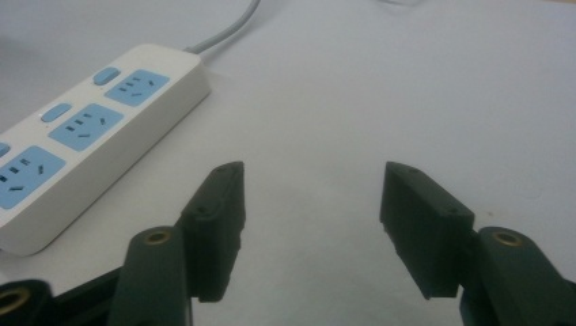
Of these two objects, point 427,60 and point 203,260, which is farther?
point 427,60

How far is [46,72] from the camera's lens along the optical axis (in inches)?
11.05

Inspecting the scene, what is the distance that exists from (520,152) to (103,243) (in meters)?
0.251

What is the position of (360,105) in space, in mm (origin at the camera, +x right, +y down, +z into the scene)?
(54, -42, 218)

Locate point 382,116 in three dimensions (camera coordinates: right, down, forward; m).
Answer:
(0.067, -0.033, 0.209)

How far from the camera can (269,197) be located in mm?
174

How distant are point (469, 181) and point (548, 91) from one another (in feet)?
0.369

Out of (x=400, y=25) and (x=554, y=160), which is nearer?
(x=554, y=160)

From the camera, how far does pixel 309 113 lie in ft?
0.711

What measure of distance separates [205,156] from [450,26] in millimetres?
256

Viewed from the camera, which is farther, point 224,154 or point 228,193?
point 224,154

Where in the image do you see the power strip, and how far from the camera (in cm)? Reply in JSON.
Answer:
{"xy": [88, 136], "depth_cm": 17.5}

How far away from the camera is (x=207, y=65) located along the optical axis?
266 mm

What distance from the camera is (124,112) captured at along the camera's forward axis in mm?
187

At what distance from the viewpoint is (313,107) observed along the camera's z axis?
0.220 meters

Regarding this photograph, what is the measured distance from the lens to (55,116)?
0.624 ft

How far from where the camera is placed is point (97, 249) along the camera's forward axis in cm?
16.1

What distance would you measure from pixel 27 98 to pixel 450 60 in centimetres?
36.4
